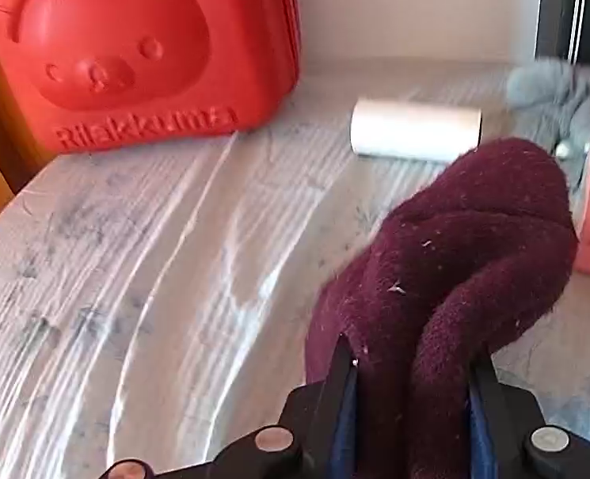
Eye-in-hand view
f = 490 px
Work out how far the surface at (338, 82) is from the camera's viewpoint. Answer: 0.476 metres
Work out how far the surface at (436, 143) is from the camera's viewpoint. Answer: 0.347 metres
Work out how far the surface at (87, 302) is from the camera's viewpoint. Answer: 0.338 metres
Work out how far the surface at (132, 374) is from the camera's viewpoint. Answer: 0.287 metres
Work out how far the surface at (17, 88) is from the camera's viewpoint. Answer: 0.400 metres
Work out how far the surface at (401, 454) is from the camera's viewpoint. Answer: 0.109 metres
